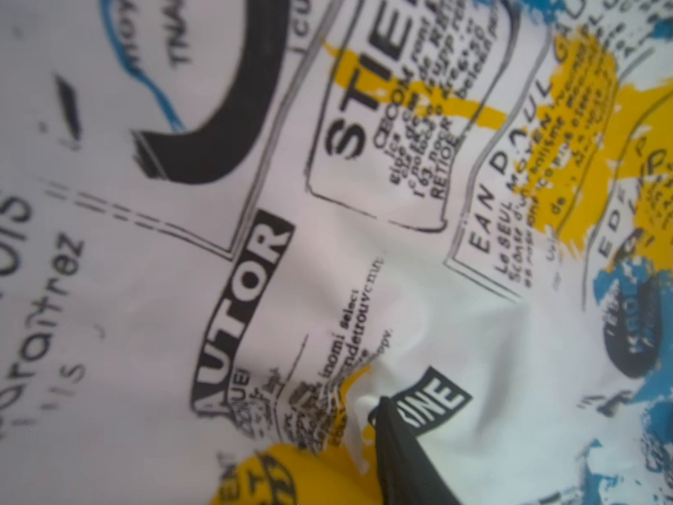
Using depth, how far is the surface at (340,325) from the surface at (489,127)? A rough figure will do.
8 cm
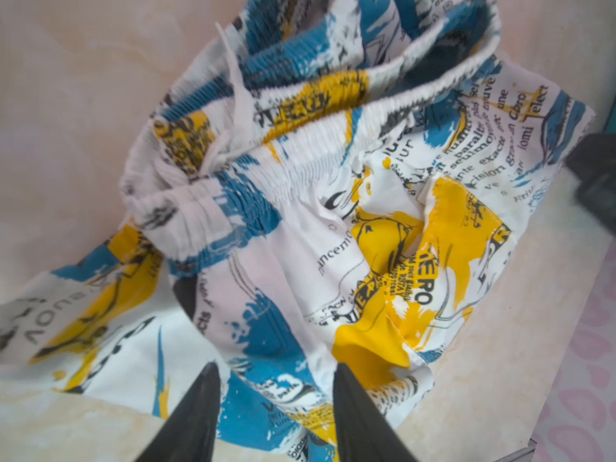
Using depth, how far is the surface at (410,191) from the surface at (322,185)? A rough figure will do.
9 cm
